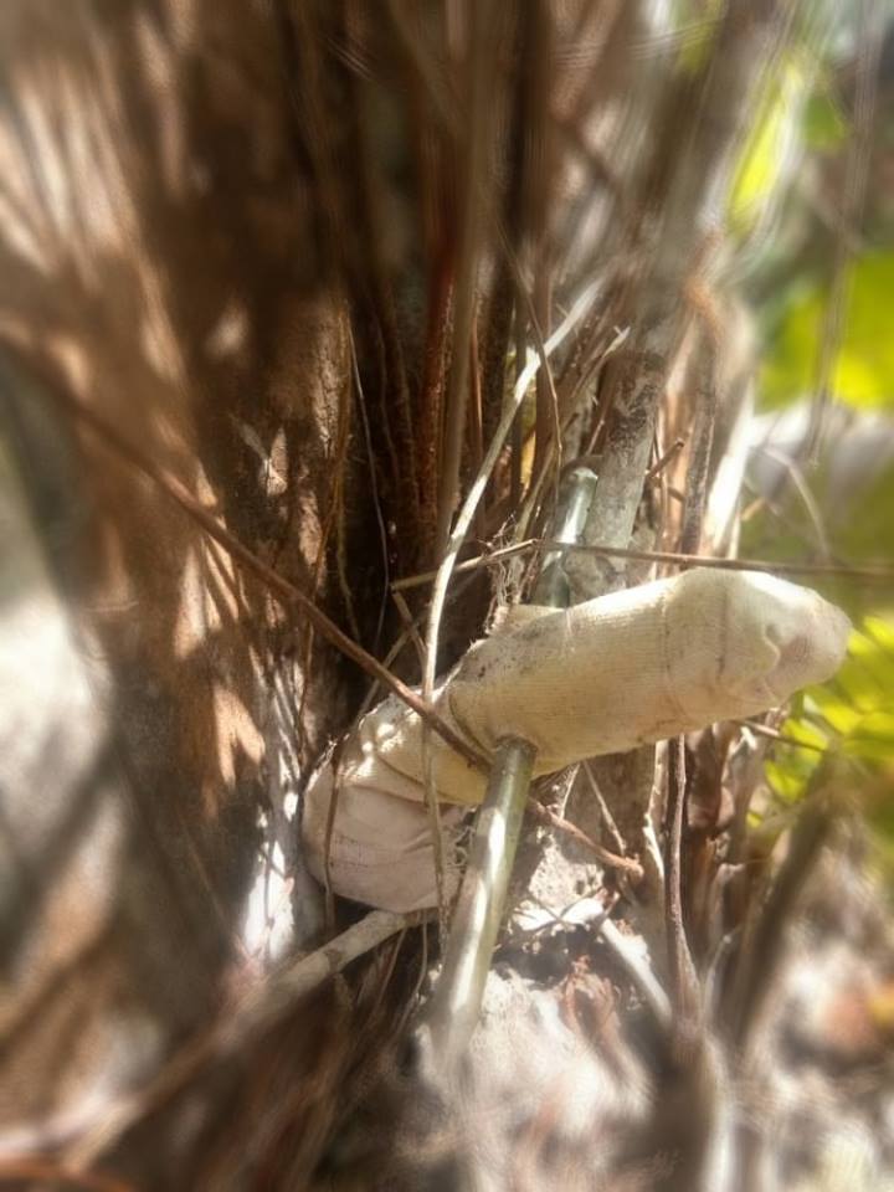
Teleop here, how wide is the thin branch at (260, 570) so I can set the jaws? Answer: Best guess: 0.5 cm.
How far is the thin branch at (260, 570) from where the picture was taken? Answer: The depth is 38.2 cm.
